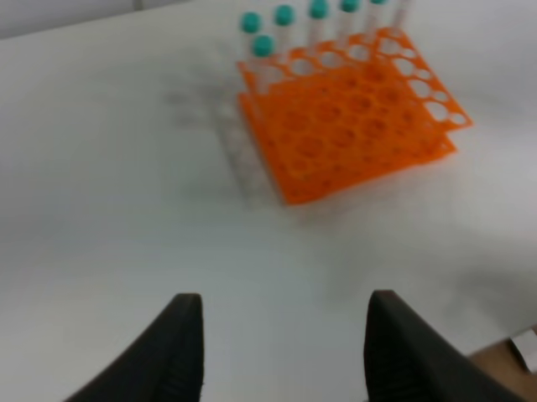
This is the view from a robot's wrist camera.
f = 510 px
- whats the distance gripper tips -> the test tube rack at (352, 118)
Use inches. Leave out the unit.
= 17
